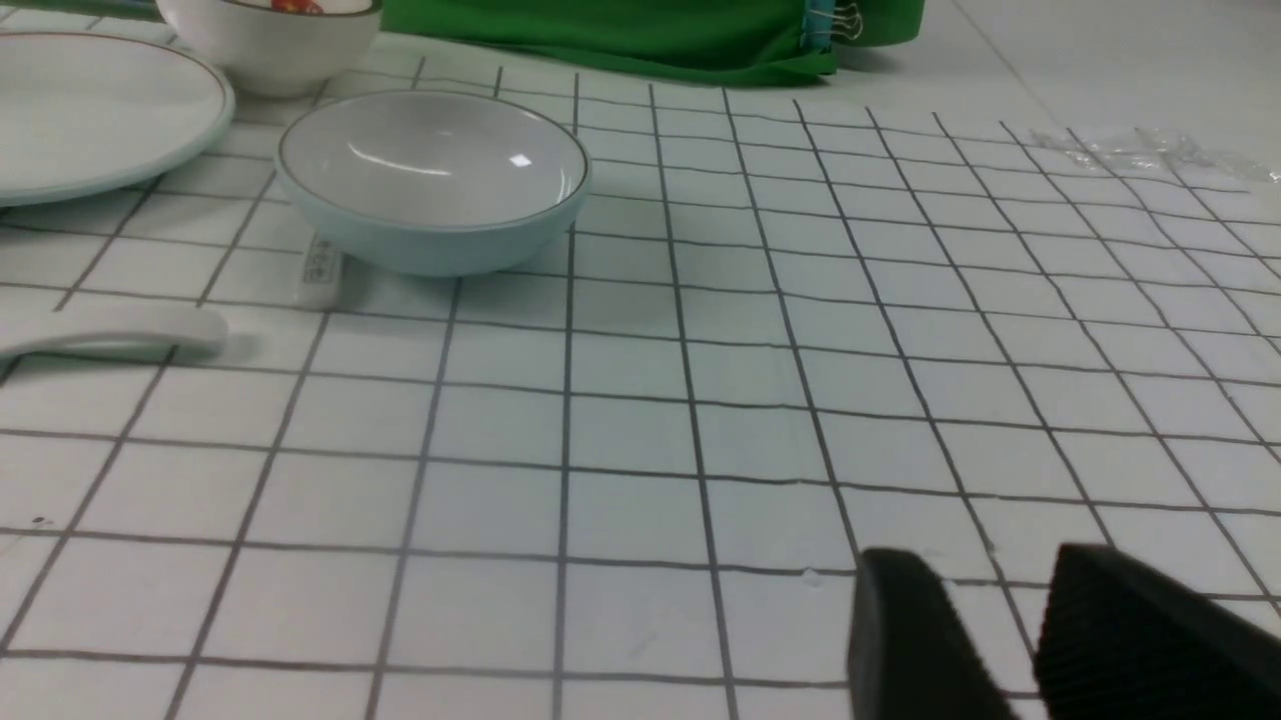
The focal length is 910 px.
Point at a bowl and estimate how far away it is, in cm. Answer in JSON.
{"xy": [431, 181], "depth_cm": 44.3}
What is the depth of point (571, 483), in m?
0.305
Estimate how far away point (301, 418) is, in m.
0.310
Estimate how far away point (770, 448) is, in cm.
33.3
